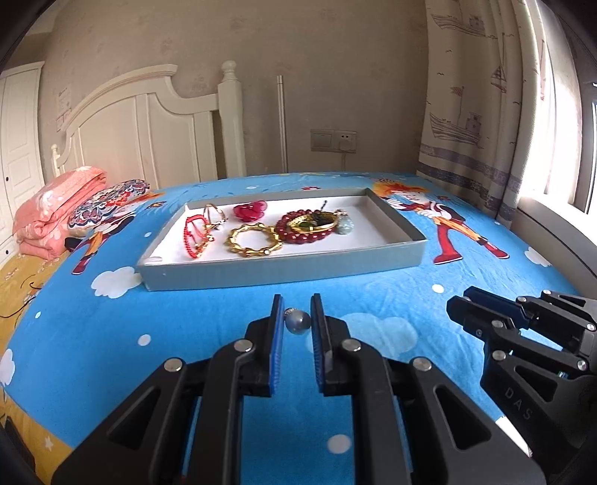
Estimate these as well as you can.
> is point (x=342, y=287) nearer to camera compared to the bed at (x=208, y=317)
Return JSON.
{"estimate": false}
> Between point (x=425, y=200) and the tray at (x=284, y=269), what's closest to the camera? Return JSON.
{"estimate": "tray at (x=284, y=269)"}
> Estimate the depth separation of point (x=151, y=343) relative to point (x=320, y=321). In mm, please. Return JSON.
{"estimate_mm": 54}
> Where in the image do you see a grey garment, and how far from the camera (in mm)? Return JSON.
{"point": null, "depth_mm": null}
